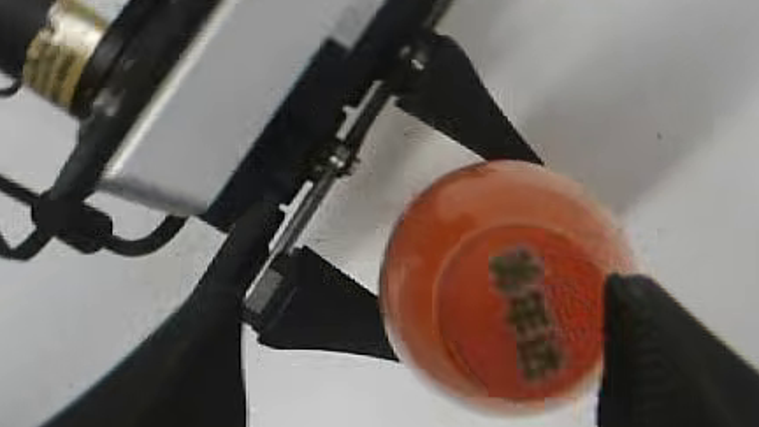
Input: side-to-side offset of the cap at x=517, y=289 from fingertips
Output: 0.016 m to the right, roughly.
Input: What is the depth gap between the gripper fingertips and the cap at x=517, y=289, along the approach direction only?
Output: Around 0.024 m forward.
